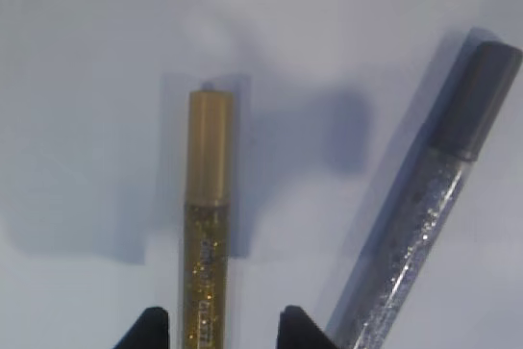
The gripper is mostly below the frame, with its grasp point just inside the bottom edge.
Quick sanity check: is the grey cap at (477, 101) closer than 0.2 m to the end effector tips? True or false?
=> true
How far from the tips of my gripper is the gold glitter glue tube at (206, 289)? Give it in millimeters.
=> 27 mm
